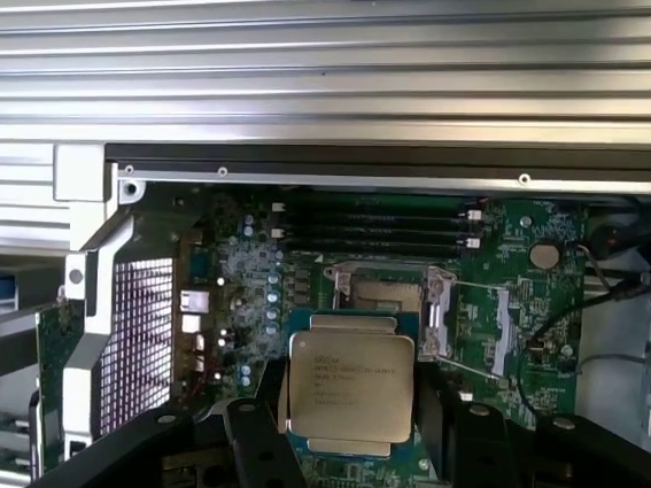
Looking at this photo, is the surface at (231, 35) farther from the camera than the cpu near (348, 392)? Yes.
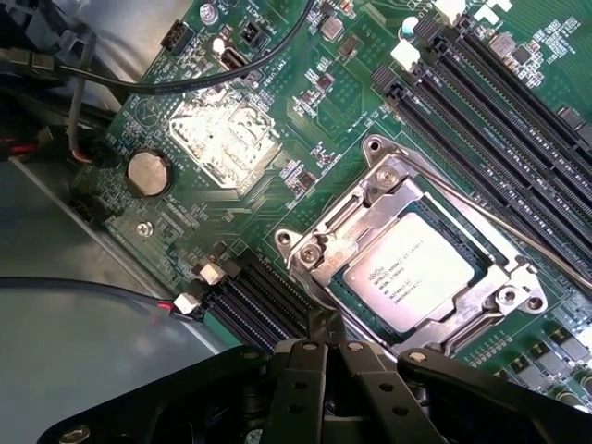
Looking at this photo, is the motherboard socket near (499, 310) farther from the camera than the surface at (183, 240)? No.
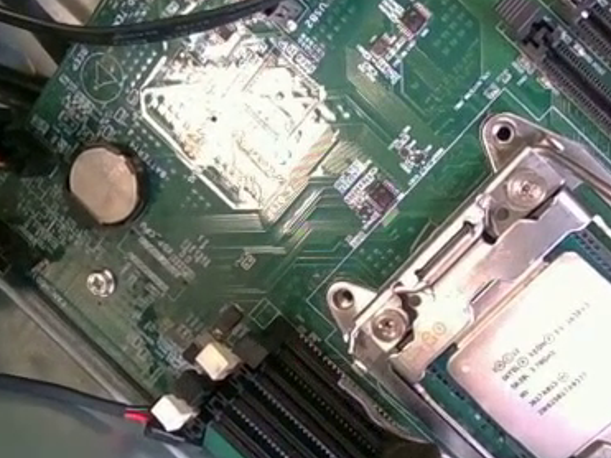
Looking at this photo, is the surface at (285, 425) farther from the camera than the surface at (590, 37)? Yes.
